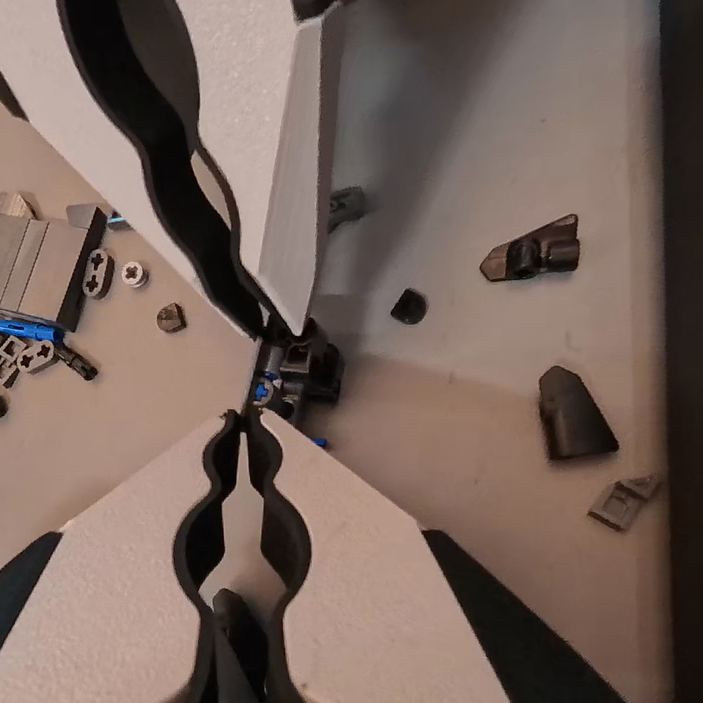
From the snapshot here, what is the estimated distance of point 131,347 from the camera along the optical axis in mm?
189

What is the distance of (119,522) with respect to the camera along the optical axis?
8.8 centimetres

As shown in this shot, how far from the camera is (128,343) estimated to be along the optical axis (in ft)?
0.621

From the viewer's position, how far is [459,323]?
0.570 ft

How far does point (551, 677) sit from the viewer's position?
70 millimetres

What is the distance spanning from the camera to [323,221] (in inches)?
5.19

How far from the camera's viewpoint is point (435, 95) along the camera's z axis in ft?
0.631

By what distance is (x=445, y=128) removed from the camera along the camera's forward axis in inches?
7.45

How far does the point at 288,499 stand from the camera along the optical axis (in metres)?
0.099
